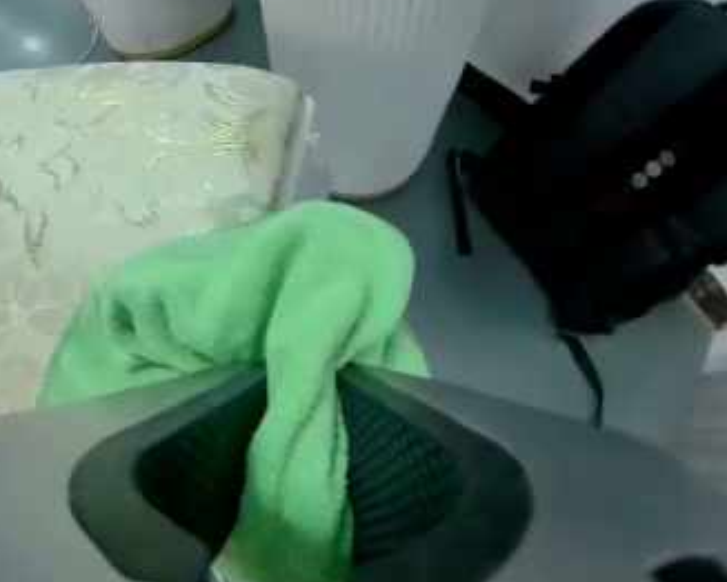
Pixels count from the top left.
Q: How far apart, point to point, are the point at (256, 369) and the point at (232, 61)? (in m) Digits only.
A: 0.848
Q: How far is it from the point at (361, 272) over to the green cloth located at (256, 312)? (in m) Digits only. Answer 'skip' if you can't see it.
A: 0.037
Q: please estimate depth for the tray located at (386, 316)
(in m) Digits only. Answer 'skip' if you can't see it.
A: skip
